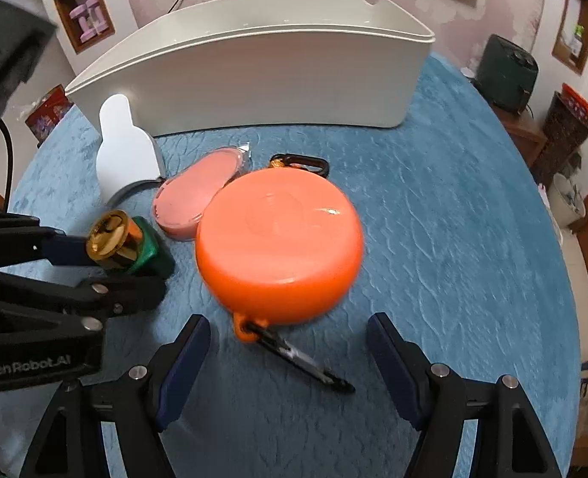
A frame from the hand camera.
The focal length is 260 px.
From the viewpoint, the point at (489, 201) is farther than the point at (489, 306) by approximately 3.4 cm.
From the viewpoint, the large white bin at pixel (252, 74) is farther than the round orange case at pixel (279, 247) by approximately 5.1 cm.
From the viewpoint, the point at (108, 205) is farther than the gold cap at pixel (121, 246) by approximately 6.1 cm.
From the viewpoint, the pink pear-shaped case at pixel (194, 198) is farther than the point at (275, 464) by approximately 5.9 cm.
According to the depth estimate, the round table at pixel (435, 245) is 13.5 cm from the camera.
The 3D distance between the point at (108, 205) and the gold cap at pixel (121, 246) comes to 9.2 cm.
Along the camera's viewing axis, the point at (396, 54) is 12.2 cm out.
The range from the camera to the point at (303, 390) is 10.5 cm.
